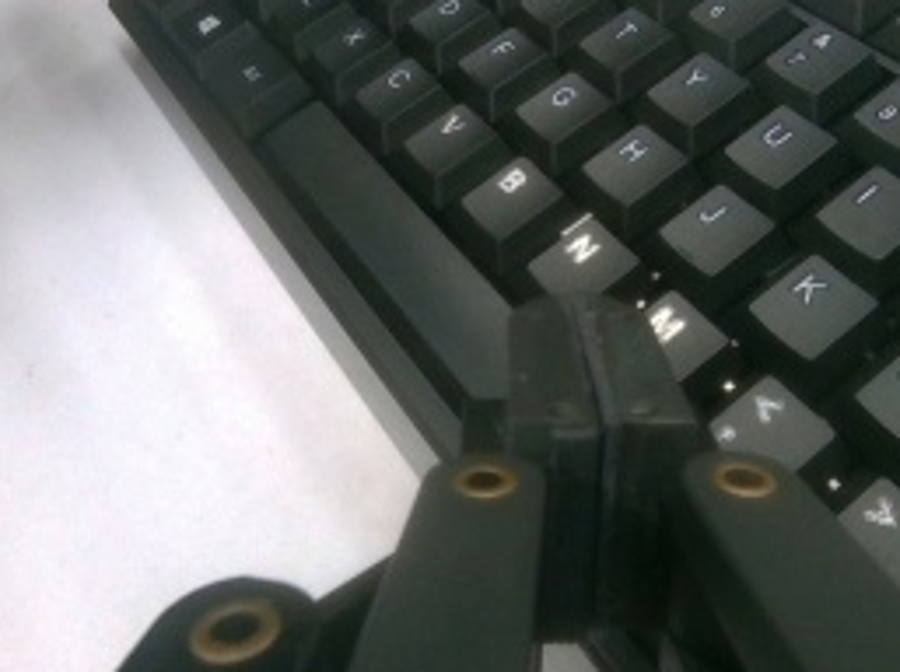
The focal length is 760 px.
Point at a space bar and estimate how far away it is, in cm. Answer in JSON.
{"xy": [439, 306], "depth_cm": 12.3}
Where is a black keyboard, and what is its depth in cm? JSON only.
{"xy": [635, 92], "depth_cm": 14.0}
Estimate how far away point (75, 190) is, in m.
0.179
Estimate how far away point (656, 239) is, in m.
0.121
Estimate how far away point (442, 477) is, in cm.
6.7
